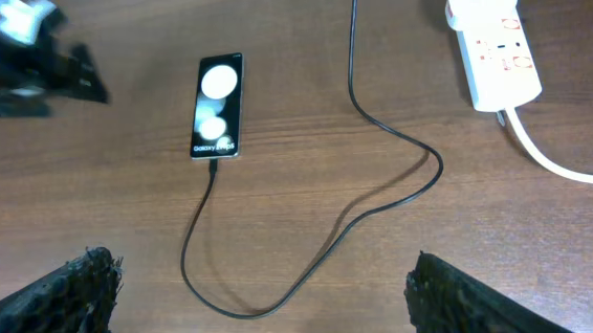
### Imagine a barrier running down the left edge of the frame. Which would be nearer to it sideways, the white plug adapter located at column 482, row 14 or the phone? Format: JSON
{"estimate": "the phone"}

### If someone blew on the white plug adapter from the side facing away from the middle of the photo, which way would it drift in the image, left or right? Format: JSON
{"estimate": "left"}

